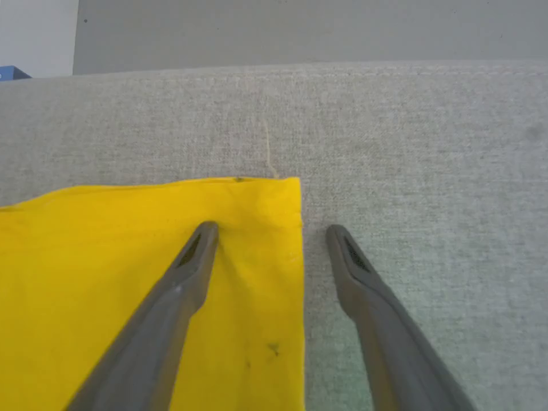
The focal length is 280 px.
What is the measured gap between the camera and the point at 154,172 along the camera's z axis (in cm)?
12.0

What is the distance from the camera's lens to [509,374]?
0.101m

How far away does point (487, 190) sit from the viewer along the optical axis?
11.2 cm

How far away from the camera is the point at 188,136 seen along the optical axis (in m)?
0.123

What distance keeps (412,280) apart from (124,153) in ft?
0.425

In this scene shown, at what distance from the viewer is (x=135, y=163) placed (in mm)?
121

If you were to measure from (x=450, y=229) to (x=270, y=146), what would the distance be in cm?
7.7

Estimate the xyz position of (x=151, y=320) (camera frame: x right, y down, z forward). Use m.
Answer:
(-0.030, 0.028, 0.066)

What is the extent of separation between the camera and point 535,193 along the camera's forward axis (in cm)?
11.2

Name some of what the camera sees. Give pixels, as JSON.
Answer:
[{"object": "garment", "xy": [124, 274]}]

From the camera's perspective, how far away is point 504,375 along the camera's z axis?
0.330 ft

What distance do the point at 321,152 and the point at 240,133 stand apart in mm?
36

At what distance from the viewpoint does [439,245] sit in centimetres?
10.8

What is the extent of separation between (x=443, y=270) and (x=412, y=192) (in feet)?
0.102

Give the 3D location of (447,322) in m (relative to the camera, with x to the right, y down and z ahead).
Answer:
(0.063, 0.042, 0.103)
